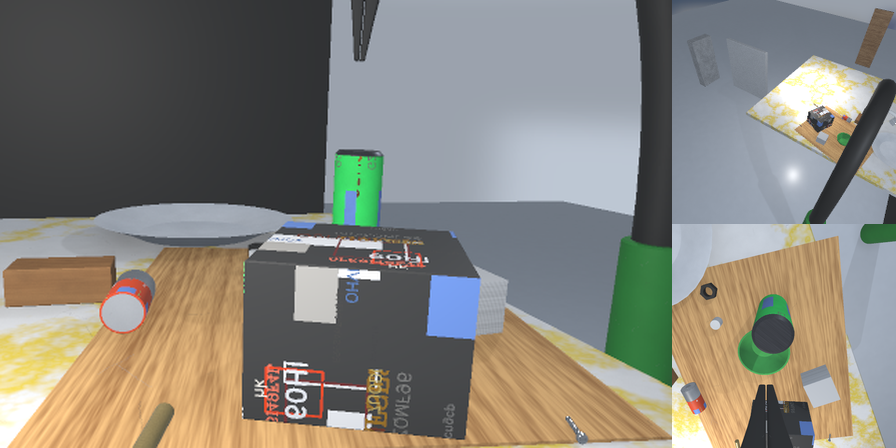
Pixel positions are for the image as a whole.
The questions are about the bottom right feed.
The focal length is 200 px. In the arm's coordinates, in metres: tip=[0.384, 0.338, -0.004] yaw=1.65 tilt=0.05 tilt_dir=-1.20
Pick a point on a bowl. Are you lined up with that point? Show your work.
Bowl: pixel (759, 358)
Where the gripper would land: (768, 341)
Gap right in the image ≈ -0.020 m
Gap up in the image ≈ -0.094 m
Image right, in the arm's axes = (cos(yaw), sin(yaw)) = (cos(1.65), sin(1.65)) = (-0.079, 0.997)
Image up, in the arm's axes = (-sin(yaw), cos(yaw)) = (-0.997, -0.079)
Move = gap right × image right + gap up × image up = -0.020 × (-0.079, 0.997) + (-0.094) × (-0.997, -0.079) = (0.095, -0.013) m
Target = tip + move = (0.384, 0.338) + (0.095, -0.013) = (0.479, 0.325) m
Distance to move = √(0.095² + (-0.013)²) = 0.096 m
Lined up (within 0.02 m)? 0.096 ≥ 0.02, so no
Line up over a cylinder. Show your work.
Cylinder: pixel (716, 322)
Where the gripper would land: (768, 341)
Gap right in the image ≈ -0.098 m
Gap up in the image ≈ -0.016 m (measured parallel to the ground, though from here the point appears above the landing spot)
Image right, in the arm's axes = (cos(yaw), sin(yaw)) = (cos(1.65), sin(1.65)) = (-0.079, 0.997)
Image up, in the arm's axes = (-sin(yaw), cos(yaw)) = (-0.997, -0.079)
Move = gap right × image right + gap up × image up = -0.098 × (-0.079, 0.997) + (-0.016) × (-0.997, -0.079) = (0.024, -0.096) m
Target = tip + move = (0.384, 0.338) + (0.024, -0.096) = (0.408, 0.242) m
Distance to move = √(0.024² + (-0.096)²) = 0.099 m
Lined up before moving (within 0.02 m)? 0.099 ≥ 0.02, so no
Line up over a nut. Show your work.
Nut: pixel (704, 293)
Where the gripper would land: (768, 341)
Gap right in the image ≈ -0.117 m
Gap up in the image ≈ 0.034 m
Image right, in the arm's axes = (cos(yaw), sin(yaw)) = (cos(1.65), sin(1.65)) = (-0.079, 0.997)
Image up, in the arm's axes = (-sin(yaw), cos(yaw)) = (-0.997, -0.079)
Move = gap right × image right + gap up × image up = -0.117 × (-0.079, 0.997) + 0.034 × (-0.997, -0.079) = (-0.025, -0.119) m
Target = tip + move = (0.384, 0.338) + (-0.025, -0.119) = (0.359, 0.219) m
Distance to move = √((-0.025)² + (-0.119)²) = 0.122 m
Lined up before moving (within 0.02 m)? 0.122 ≥ 0.02, so no
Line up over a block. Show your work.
Block: pixel (819, 386)
Where the gripper would land: (768, 341)
Gap right in the image ≈ 0.093 m
Gap up in the image ≈ -0.131 m
Image right, in the arm's axes = (cos(yaw), sin(yaw)) = (cos(1.65), sin(1.65)) = (-0.079, 0.997)
Image up, in the arm's axes = (-sin(yaw), cos(yaw)) = (-0.997, -0.079)
Move = gap right × image right + gap up × image up = 0.093 × (-0.079, 0.997) + (-0.131) × (-0.997, -0.079) = (0.123, 0.103) m
Target = tip + move = (0.384, 0.338) + (0.123, 0.103) = (0.507, 0.441) m
Distance to move = √(0.123² + 0.103²) = 0.160 m
Lined up before moving (within 0.02 m)? 0.160 ≥ 0.02, so no
